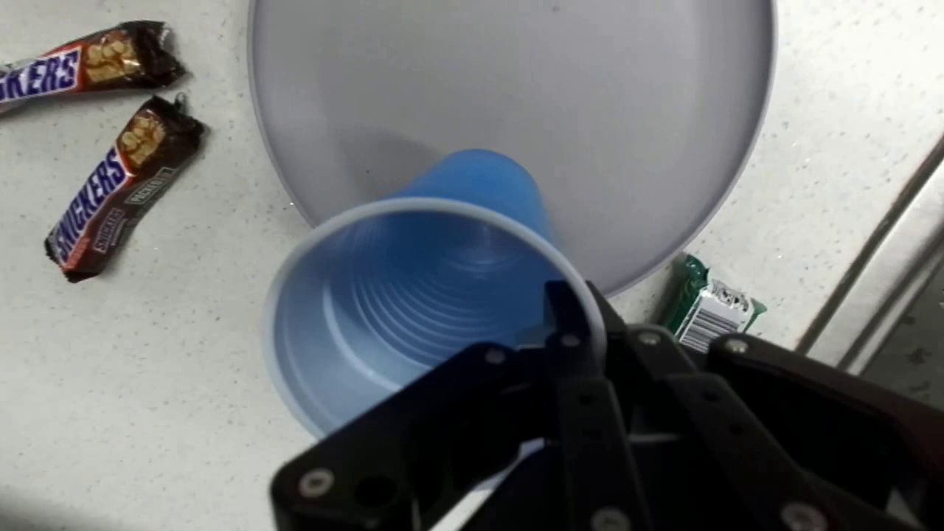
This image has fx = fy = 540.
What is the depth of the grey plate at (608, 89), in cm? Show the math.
True size ≈ 25.8 cm
Edge pixels: (268, 147), (750, 147)
Apparent size = 750 - 268 = 482 px
Depth = focal length · true size / apparent size = 540 · 25.8 / 482 = 28.9 cm
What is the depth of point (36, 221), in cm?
33.5
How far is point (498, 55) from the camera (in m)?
0.28
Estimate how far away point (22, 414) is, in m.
0.39
